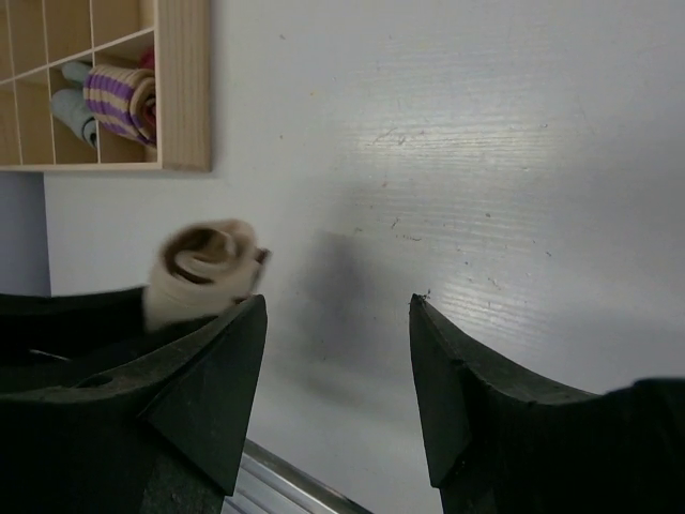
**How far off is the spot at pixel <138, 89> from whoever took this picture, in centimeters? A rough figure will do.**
35 cm

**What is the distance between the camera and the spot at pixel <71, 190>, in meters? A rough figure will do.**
0.58 m

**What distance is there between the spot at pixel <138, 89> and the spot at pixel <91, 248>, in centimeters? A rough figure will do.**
30 cm

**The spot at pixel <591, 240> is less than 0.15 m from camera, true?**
No

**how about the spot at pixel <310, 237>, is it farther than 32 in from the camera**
No

